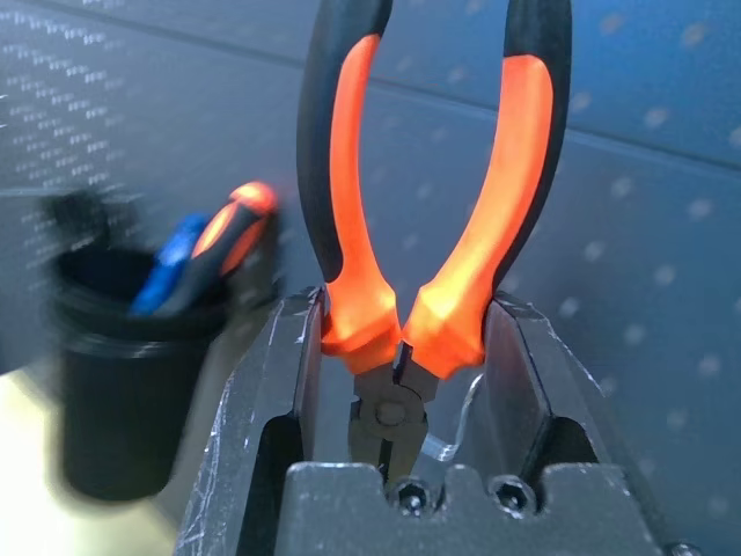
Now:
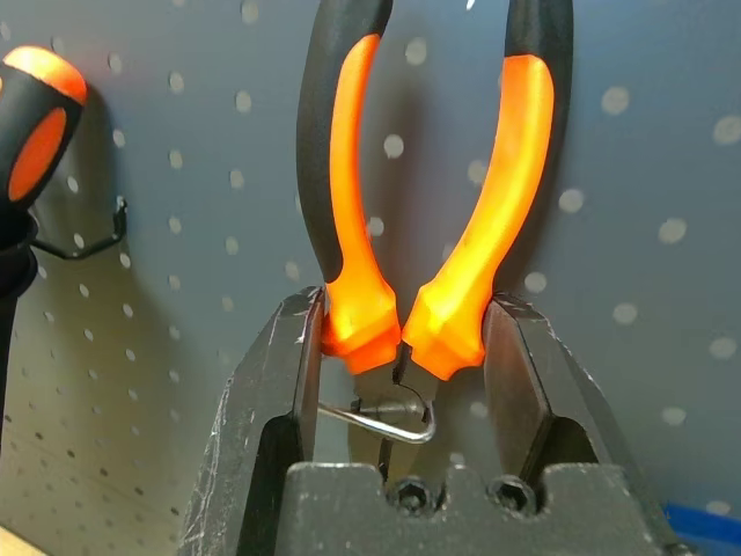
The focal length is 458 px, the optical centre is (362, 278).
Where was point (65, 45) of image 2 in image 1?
[263, 180]
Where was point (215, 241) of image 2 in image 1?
hidden
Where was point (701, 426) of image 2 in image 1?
[664, 483]
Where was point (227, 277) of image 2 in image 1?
hidden
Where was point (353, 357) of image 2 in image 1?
moved
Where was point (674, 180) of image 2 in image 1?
[632, 307]
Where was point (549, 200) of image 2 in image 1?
[553, 310]
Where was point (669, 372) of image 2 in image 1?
[638, 438]
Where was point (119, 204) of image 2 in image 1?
[278, 277]
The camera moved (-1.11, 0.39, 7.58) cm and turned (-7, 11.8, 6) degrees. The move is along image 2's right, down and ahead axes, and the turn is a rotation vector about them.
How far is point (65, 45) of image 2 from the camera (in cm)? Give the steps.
In image 1: (263, 180)
Lens distortion: small
With the camera's turn undone = (263, 180) rotated by (7, -11.8, -6) degrees = (138, 127)
Disparity in y = 127 - 45 = 82 px
Pixels from centre = 127 - 278 = -151 px
Depth = (focal length * move down - pixels from centre * move ahead) / disparity = (458 * 0.39 - (-151) * 7.58) / 82 = (178.62 - (-1144.58)) / 82 = 1323.2 / 82 = 16.1 cm
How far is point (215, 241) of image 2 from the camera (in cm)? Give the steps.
In image 1: hidden, so can't triangulate
Depth ≈ 16.5 cm
